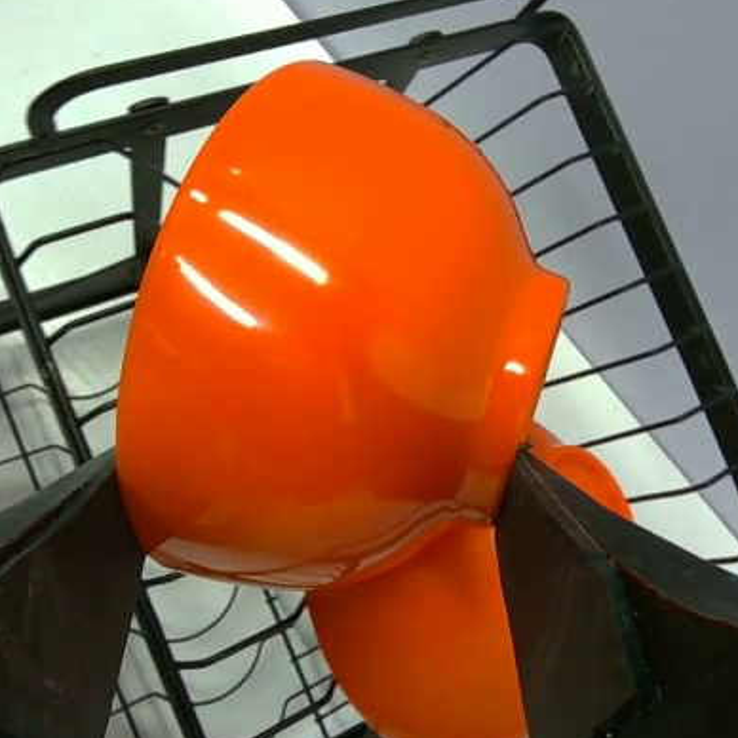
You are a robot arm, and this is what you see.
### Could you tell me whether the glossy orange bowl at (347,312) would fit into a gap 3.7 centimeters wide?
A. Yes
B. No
B. No

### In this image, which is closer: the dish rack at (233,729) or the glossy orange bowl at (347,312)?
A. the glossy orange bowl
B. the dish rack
A. the glossy orange bowl

